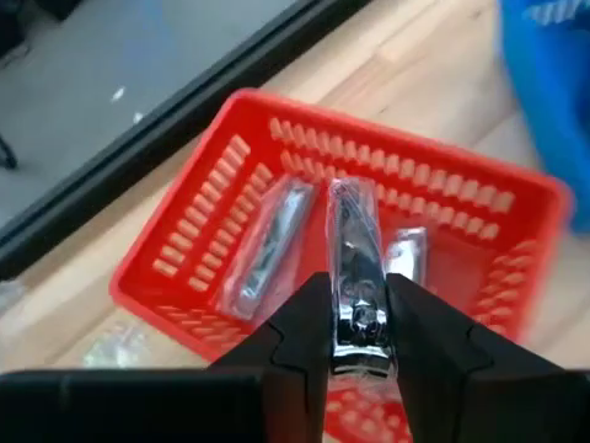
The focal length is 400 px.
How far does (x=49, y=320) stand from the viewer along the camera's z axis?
9.49 inches

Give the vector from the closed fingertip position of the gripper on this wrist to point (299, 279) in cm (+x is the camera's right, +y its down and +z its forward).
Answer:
(-1.5, 1.0, 9.7)

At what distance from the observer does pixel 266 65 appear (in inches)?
10.42

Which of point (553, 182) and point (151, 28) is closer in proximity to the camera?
point (553, 182)

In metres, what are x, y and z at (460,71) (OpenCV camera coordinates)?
(0.100, -0.090, 0.233)

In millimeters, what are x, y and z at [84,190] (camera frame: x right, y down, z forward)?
(-129, -19, 254)

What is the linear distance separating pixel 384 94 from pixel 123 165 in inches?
6.56

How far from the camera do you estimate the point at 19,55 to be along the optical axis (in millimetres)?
1870

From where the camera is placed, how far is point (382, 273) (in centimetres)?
10.8

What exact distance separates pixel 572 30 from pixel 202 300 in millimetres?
255

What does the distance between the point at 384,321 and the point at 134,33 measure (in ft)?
6.423

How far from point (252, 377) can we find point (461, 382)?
37mm

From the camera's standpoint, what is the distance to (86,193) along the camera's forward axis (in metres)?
0.253

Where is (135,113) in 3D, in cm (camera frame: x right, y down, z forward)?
(-59.2, -40.2, 153.1)

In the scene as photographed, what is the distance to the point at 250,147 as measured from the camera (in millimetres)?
208

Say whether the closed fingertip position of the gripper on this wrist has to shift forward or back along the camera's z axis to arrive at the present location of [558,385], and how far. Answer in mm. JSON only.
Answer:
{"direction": "back", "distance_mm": 72}

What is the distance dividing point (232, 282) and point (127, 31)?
1.882 meters

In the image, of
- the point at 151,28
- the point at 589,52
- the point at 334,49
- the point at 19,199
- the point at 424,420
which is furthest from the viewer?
the point at 151,28

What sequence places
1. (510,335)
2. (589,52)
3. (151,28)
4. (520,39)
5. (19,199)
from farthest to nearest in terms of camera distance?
1. (151,28)
2. (19,199)
3. (589,52)
4. (520,39)
5. (510,335)

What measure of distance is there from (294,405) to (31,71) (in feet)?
7.191

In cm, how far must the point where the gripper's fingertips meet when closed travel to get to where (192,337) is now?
7.7

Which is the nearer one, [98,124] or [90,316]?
[90,316]

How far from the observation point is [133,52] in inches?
66.31

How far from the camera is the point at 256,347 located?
0.067 meters

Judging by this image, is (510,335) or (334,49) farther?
(334,49)

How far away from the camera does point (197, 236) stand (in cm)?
19.8

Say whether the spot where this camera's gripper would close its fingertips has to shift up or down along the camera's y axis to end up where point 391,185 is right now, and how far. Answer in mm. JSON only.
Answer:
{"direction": "up", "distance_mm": 37}
